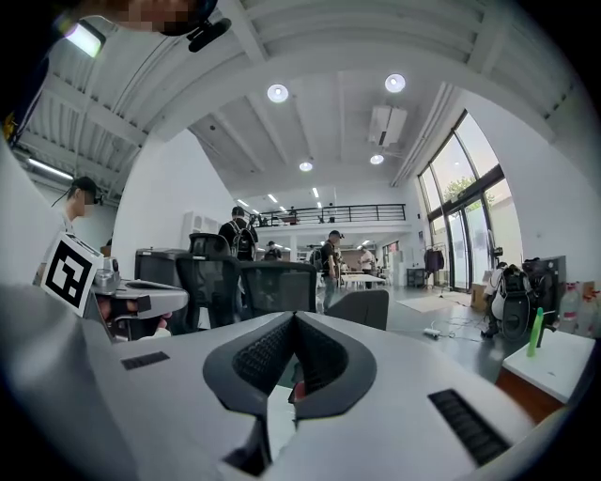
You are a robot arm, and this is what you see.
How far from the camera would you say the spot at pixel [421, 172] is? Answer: Around 3.84 meters
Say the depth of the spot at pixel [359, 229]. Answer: Around 5.07 meters
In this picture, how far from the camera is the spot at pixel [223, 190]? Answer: Around 3.01 meters
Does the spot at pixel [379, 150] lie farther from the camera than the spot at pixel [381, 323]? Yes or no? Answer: Yes
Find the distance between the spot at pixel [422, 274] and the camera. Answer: Around 3.64 meters
